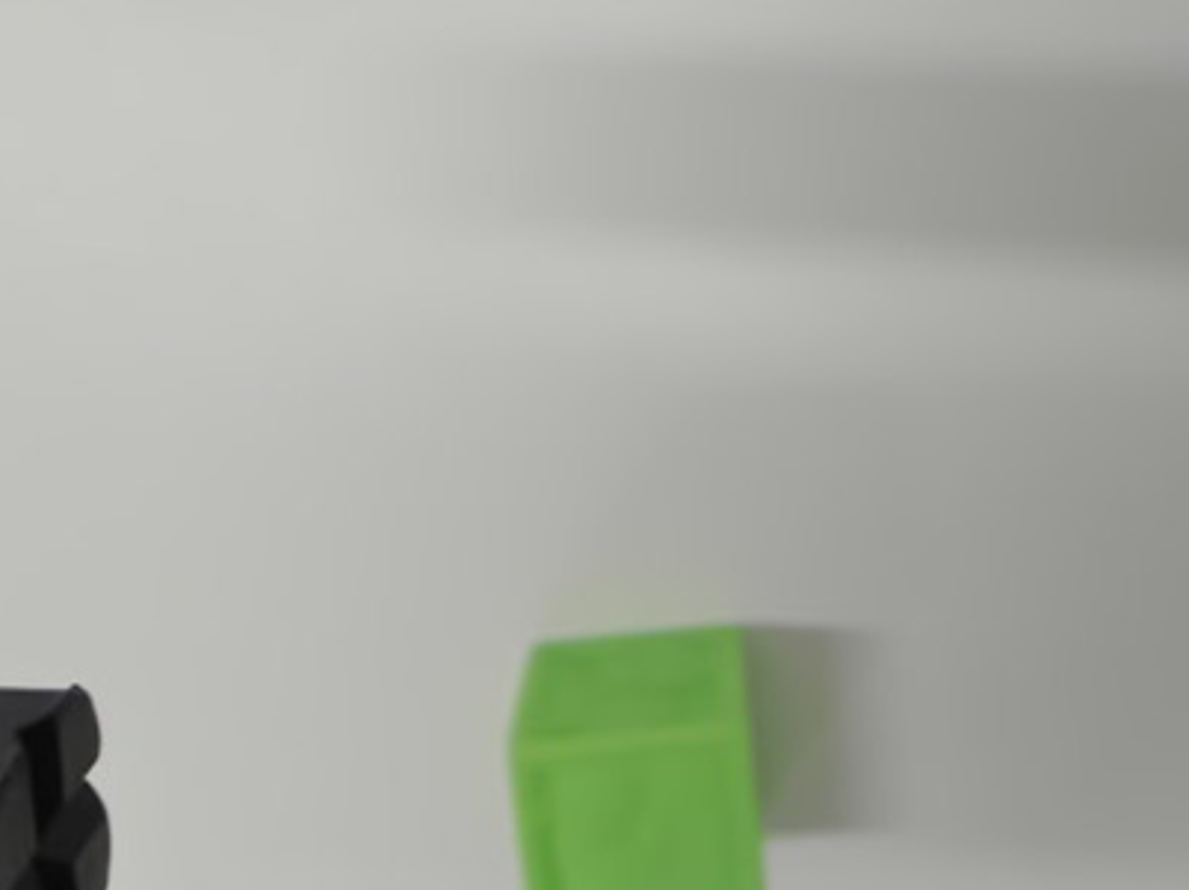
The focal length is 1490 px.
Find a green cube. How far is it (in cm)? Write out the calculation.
Pixel: (634, 767)
Edges: (514, 808), (756, 786)
Size in pixels = √((756 - 514)² + (808 - 786)²) = 243 px
Physical size ≈ 5.3 cm
Depth = focal length · physical size / size in pixels = 1490 · 5.3 / 243 = 32.5 cm
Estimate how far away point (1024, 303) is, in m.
0.354
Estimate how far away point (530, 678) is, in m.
0.354
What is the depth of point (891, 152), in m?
0.347
